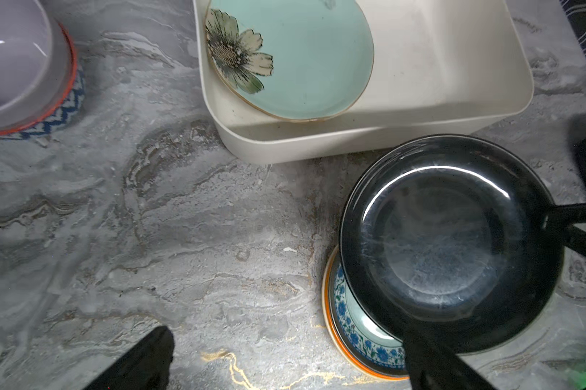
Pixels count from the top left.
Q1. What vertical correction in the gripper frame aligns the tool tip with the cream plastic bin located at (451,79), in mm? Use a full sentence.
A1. For the arm to point straight at the cream plastic bin located at (451,79), its up/down shift in the gripper frame is 81 mm up.

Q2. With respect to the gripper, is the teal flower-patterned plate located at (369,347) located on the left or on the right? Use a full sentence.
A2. With the gripper as reference, the teal flower-patterned plate located at (369,347) sits to the right.

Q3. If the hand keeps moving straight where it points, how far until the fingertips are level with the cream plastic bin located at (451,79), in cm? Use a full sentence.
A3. Counting only the direction the gripper points, the cream plastic bin located at (451,79) is ahead of the jaw tips by 33.2 cm.

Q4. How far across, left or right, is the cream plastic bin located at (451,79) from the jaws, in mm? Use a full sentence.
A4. The horizontal offset in the image from the tool tip to the cream plastic bin located at (451,79) is 241 mm to the right.

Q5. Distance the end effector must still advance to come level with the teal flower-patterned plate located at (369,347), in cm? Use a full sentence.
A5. In the gripper's forward direction, the gap from the tips to the teal flower-patterned plate located at (369,347) measures 10.0 cm.

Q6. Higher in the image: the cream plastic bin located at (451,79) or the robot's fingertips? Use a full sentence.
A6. The cream plastic bin located at (451,79) is higher in the image.

